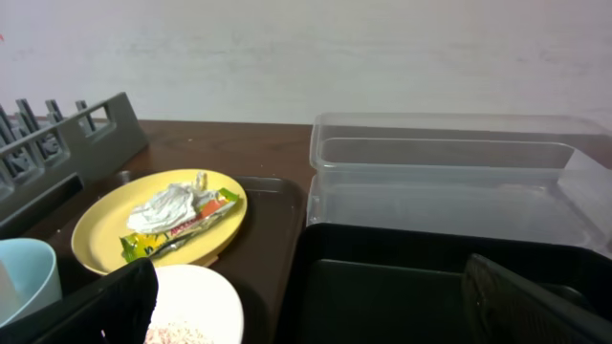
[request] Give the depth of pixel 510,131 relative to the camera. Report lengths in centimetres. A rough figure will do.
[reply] ~37cm
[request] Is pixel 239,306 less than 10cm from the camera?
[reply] nope
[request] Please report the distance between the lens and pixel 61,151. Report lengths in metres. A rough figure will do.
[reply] ~0.39m
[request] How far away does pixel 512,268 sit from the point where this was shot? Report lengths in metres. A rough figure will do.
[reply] ~0.29m
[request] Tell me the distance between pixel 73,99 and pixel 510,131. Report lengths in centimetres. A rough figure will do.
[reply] ~81cm
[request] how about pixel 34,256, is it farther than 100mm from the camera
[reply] yep
